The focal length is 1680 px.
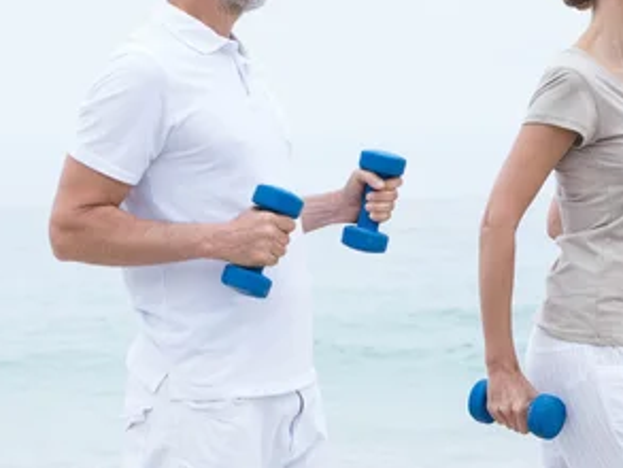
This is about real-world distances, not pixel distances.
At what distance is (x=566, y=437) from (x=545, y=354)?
0.13 metres

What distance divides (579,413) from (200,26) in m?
0.79

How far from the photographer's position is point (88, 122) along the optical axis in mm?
2168

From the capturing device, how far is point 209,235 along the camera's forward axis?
6.98ft

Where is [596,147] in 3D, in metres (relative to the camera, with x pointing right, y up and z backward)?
(0.42, 0.13, -2.50)

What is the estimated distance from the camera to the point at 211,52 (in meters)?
2.28

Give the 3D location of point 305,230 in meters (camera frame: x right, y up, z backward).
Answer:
(-0.01, 0.00, -2.53)

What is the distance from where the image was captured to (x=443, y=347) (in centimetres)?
1242

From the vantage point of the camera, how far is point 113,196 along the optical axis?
2.18 m

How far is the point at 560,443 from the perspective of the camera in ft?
8.28

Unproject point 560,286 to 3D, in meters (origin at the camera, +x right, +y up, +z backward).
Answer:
(0.37, -0.08, -2.53)

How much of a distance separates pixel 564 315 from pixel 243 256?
2.00 feet

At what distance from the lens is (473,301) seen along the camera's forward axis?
1370 centimetres

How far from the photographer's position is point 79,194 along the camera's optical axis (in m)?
2.17

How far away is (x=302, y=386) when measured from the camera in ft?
7.54

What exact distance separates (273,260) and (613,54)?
2.45 ft
